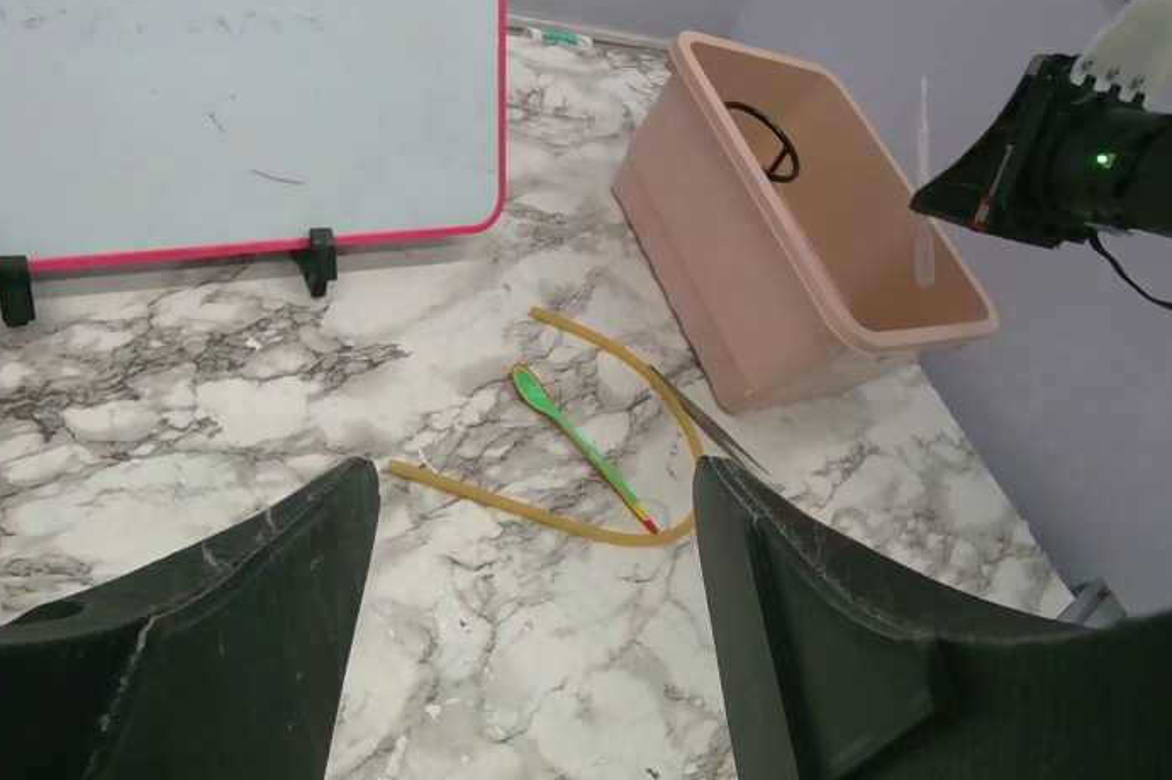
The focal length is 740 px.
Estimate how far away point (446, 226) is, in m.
0.49
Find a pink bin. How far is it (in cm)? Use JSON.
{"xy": [781, 258], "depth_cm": 49.7}
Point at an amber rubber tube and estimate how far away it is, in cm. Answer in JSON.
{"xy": [619, 538], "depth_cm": 47.0}
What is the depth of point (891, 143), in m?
0.79
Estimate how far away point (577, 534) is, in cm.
45.8
